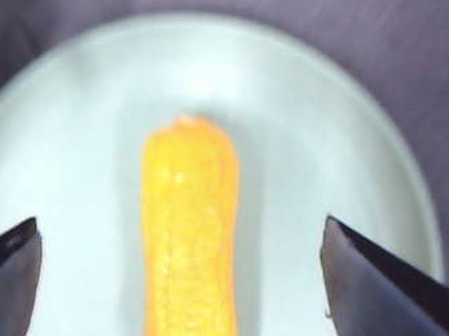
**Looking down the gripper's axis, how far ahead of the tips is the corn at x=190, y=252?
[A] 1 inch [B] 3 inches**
[B]

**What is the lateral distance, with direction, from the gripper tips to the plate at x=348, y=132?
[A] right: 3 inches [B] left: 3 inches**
[A]

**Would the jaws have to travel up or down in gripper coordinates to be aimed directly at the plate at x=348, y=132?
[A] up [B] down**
[B]

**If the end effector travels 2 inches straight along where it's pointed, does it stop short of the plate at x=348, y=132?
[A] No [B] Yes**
[B]

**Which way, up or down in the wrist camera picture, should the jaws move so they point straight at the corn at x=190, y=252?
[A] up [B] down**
[B]

